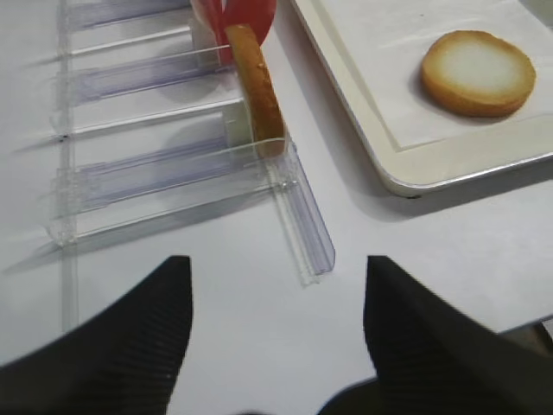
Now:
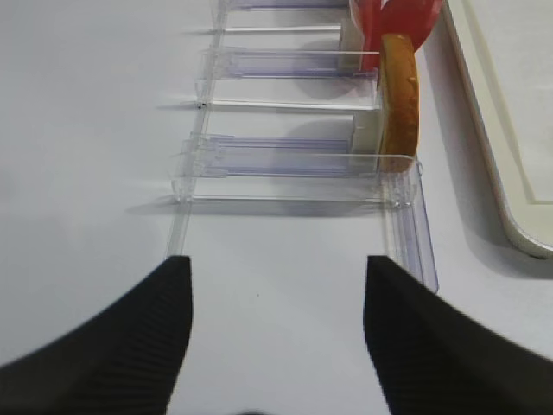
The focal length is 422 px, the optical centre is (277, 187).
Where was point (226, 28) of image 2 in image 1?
[73, 52]
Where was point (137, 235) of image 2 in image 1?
[24, 295]
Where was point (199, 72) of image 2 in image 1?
[51, 103]
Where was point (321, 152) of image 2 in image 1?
[202, 154]
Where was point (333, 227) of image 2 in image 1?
[231, 224]
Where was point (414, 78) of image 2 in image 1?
[262, 63]
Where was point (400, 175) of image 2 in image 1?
[281, 156]
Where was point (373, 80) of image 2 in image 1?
[235, 72]
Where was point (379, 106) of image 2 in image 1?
[243, 97]
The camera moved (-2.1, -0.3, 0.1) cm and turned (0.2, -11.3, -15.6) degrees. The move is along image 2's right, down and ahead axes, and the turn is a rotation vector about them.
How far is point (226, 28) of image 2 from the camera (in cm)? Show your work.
Match in image 1: (73, 52)
Lens distortion: small
Without the rotation = (73, 52) rotated by (-0.2, 11.3, 15.6) degrees = (207, 26)
Shift in x = 207 − 226 = -19 px
Pixels from centre = 207 − 277 = -70 px
Depth = (focal length × move right − pixels from centre × move ahead) ÷ shift = (422 × (-2.1) − (-70) × 0.1) ÷ (-19) = (-886.2 − (-7)) ÷ (-19) = -879.2 ÷ (-19) = 46.3 cm
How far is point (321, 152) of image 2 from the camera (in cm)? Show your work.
Match in image 1: (202, 154)
Lens distortion: small
Without the rotation = (202, 154) rotated by (-0.2, 11.3, 15.6) degrees = (296, 148)
Shift in x = 296 − 321 = -25 px
Pixels from centre = 296 − 277 = 19 px
Depth = (focal length × move right − pixels from centre × move ahead) ÷ shift = (422 × (-2.1) − 19 × 0.1) ÷ (-25) = (-886.2 − 1.9) ÷ (-25) = -888.1 ÷ (-25) = 35.5 cm
